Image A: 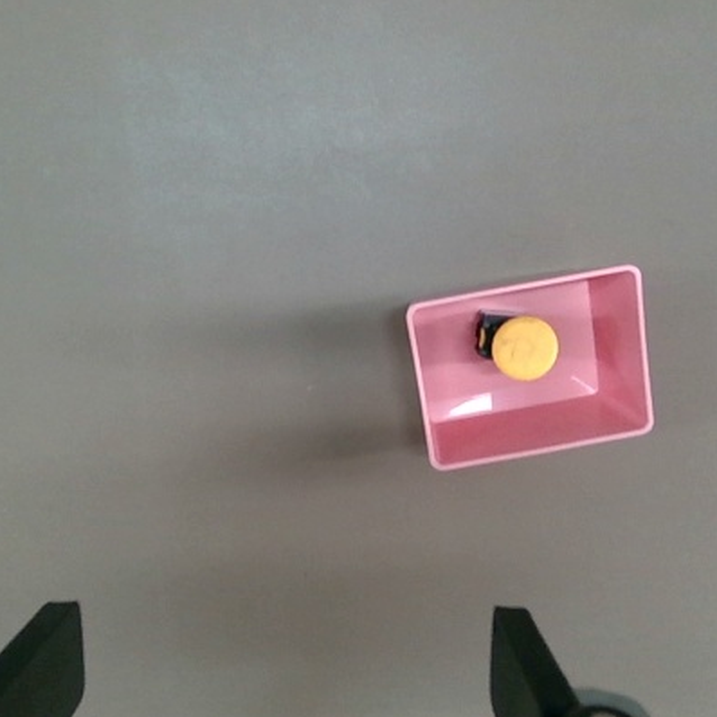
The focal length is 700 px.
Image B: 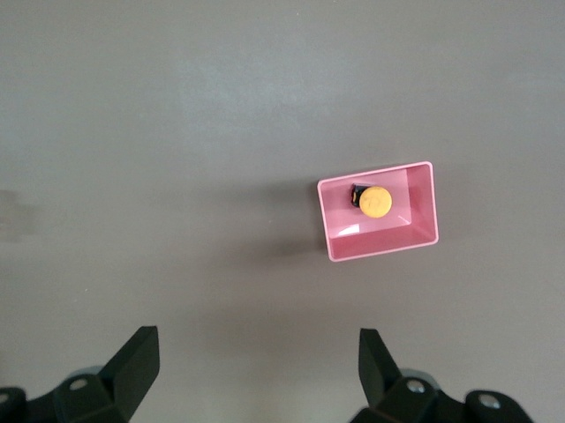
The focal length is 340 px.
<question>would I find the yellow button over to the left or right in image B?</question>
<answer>right</answer>
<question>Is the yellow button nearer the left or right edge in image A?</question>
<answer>right</answer>
